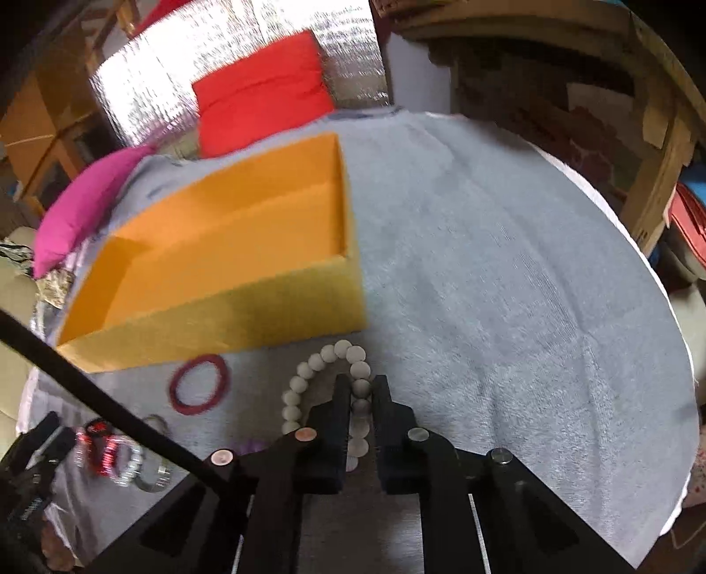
The spot at (568, 201) is how far from the spot at (325, 190) (centimeters)? Digits only.
27.3

distance from the spot at (569, 202) to the spot at (364, 275) (centimeters)? Digits only.
24.3

Could you estimate how far the spot at (569, 202) is from the camera (centimeters)? Digits only.
20.9

Check the photo: how much farther is the spot at (554, 182) than the spot at (364, 275) (centimeters)? Digits only.
3.6

Depth ordering question: the spot at (561, 238) in front of the spot at (325, 190) relative to the camera?
yes

The spot at (568, 201) — depth (centimeters)? Digits only.
21.1

Distance of the spot at (408, 220) from the lens (centimeters)? Digits only.
22.0

